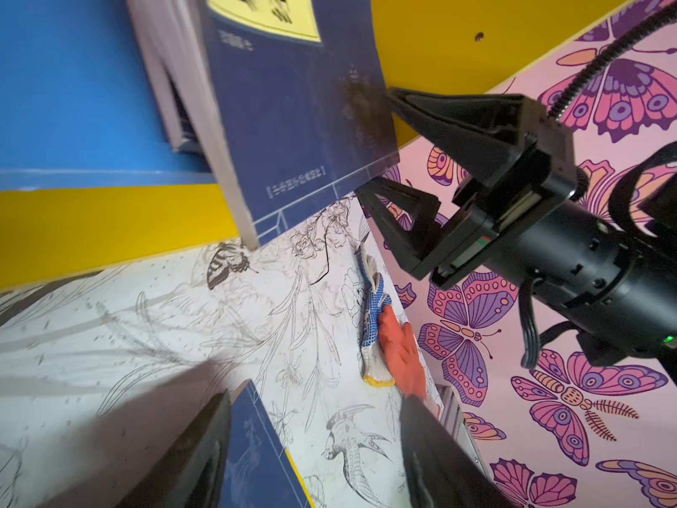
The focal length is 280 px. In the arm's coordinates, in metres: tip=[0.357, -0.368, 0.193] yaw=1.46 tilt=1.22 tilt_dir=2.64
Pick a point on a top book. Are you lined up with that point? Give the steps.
Top book: at (272, 67)
Going straight down, the gripper lands at: (121, 433)
Error right in the picture ≈ -0.043 m, ignoring height (the point only appears right of the landing spot because of the viewpoint)
Error up in the picture ≈ 0.123 m
Picture right, in the arm's axes = (cos(yaw), sin(yaw)) = (cos(1.46), sin(1.46)) = (0.111, 0.994)
Picture up, in the arm's axes = (-sin(yaw), cos(yaw)) = (-0.994, 0.111)
Move = error right · picture right + error up · picture up = -0.043 · (0.111, 0.994) + 0.123 · (-0.994, 0.111) = (-0.127, -0.029) m
Goal = tip + move = (0.357, -0.368) + (-0.127, -0.029) = (0.230, -0.397) m
Length of the move = √((-0.127)² + (-0.029)²) = 0.130 m
Lined up (within 0.02 m)? 0.130 ≥ 0.02, so no
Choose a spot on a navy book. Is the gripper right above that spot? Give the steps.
Navy book: at (261, 480)
Going straight down, the gripper lands at: (121, 433)
Error right in the picture ≈ 0.090 m
Error up in the picture ≈ -0.027 m
Picture right, in the arm's axes = (cos(yaw), sin(yaw)) = (cos(1.46), sin(1.46)) = (0.111, 0.994)
Picture up, in the arm's axes = (-sin(yaw), cos(yaw)) = (-0.994, 0.111)
Move = error right · picture right + error up · picture up = 0.090 · (0.111, 0.994) + (-0.027) · (-0.994, 0.111) = (0.037, 0.086) m
Goal = tip + move = (0.357, -0.368) + (0.037, 0.086) = (0.394, -0.282) m
Length of the move = √(0.037² + 0.086²) = 0.094 m
Lined up (within 0.02 m)? 0.094 ≥ 0.02, so no
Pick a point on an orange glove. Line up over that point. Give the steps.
Orange glove: at (396, 337)
Going straight down, the gripper lands at: (121, 433)
Error right in the picture ≈ 0.353 m
Error up in the picture ≈ 0.132 m
Picture right, in the arm's axes = (cos(yaw), sin(yaw)) = (cos(1.46), sin(1.46)) = (0.111, 0.994)
Picture up, in the arm's axes = (-sin(yaw), cos(yaw)) = (-0.994, 0.111)
Move = error right · picture right + error up · picture up = 0.353 · (0.111, 0.994) + 0.132 · (-0.994, 0.111) = (-0.092, 0.366) m
Goal = tip + move = (0.357, -0.368) + (-0.092, 0.366) = (0.265, -0.002) m
Length of the move = √((-0.092)² + 0.366²) = 0.377 m
Already lined up (within 0.02 m)? 0.377 ≥ 0.02, so no
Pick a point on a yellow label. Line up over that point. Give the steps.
Yellow label: at (284, 18)
Going straight down, the gripper lands at: (121, 433)
Error right in the picture ≈ -0.044 m, ignoring height (the point only appears right of the landing spot because of the viewpoint)
Error up in the picture ≈ 0.153 m
Picture right, in the arm's axes = (cos(yaw), sin(yaw)) = (cos(1.46), sin(1.46)) = (0.111, 0.994)
Picture up, in the arm's axes = (-sin(yaw), cos(yaw)) = (-0.994, 0.111)
Move = error right · picture right + error up · picture up = -0.044 · (0.111, 0.994) + 0.153 · (-0.994, 0.111) = (-0.157, -0.027) m
Goal = tip + move = (0.357, -0.368) + (-0.157, -0.027) = (0.200, -0.395) m
Length of the move = √((-0.157)² + (-0.027)²) = 0.159 m
Already lined up (within 0.02 m)? 0.159 ≥ 0.02, so no
